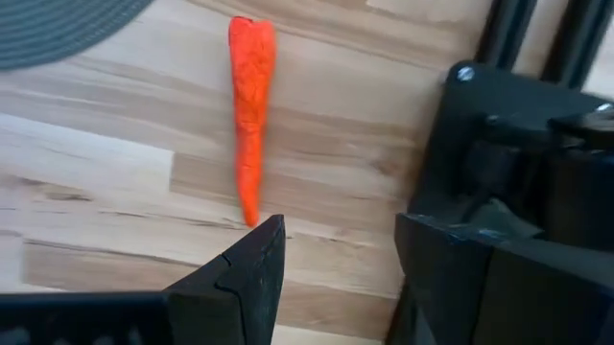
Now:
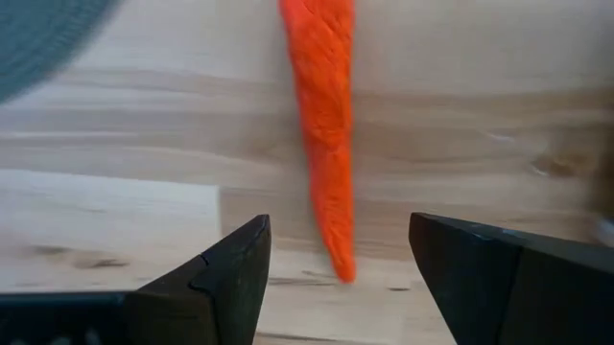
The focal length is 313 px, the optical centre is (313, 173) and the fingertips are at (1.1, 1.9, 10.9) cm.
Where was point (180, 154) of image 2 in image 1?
[151, 126]
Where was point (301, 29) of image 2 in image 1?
[241, 64]
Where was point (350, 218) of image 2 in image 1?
[258, 185]
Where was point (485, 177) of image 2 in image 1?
[343, 168]
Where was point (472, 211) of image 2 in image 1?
[333, 188]
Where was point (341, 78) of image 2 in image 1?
[258, 94]
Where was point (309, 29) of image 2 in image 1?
[245, 65]
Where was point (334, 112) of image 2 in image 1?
[254, 113]
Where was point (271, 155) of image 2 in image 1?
[212, 136]
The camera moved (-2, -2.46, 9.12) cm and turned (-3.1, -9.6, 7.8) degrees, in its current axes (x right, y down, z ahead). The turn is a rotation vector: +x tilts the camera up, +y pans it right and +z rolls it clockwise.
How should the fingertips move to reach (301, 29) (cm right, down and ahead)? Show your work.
Same point in image 1: (241, 64)
Lens distortion: small
Corrected for the turn = (241, 64) rotated by (3.1, 9.6, -7.8) degrees = (279, 55)
Parallax in y = 55 - 29 = 26 px
Pixels from centre = 55 - 173 = -118 px
Depth = (focal length · move down - pixels from centre · move ahead) / parallax = (313 · (-2.46) - (-118) · 9.12) / 26 = (-769.98 - (-1076.16)) / 26 = 306.18 / 26 = 11.8 cm
Right of the camera = (x - centre x) · depth / focal length = (301 - 313) · 11.8 / 313 = -0.5 cm
Down from the camera = (y - centre y) · depth / focal length = (29 - 173) · 11.8 / 313 = -5.4 cm
Offset = (right, down, depth) - fingertips = (-0.5, -5.4, 11.8) - (1.1, 1.9, 10.9) = (-1.6, -7.3, 0.9) cm
Is that point where the fingertips would close? no
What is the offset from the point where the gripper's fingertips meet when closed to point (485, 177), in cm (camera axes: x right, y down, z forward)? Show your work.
Same point in image 1: (343, 168)
Lens distortion: small
Corrected for the turn = (343, 168) rotated by (3.1, 9.6, -7.8) degrees = (395, 143)
Parallax in x = 395 - 485 = -90 px
Pixels from centre = 395 - 313 = 82 px
Depth = (focal length · move right - pixels from centre · move ahead) / parallax = (313 · (-2) - 82 · 9.12) / (-90) = (-626 - 747.84) / (-90) = -1373.84 / (-90) = 15.3 cm
Right of the camera = (x - centre x) · depth / focal length = (485 - 313) · 15.3 / 313 = 8.4 cm
Down from the camera = (y - centre y) · depth / focal length = (177 - 173) · 15.3 / 313 = 0.2 cm
Offset = (right, down, depth) - fingertips = (8.4, 0.2, 15.3) - (1.1, 1.9, 10.9) = (7.3, -1.7, 4.4) cm
Is that point where the fingertips would close? no
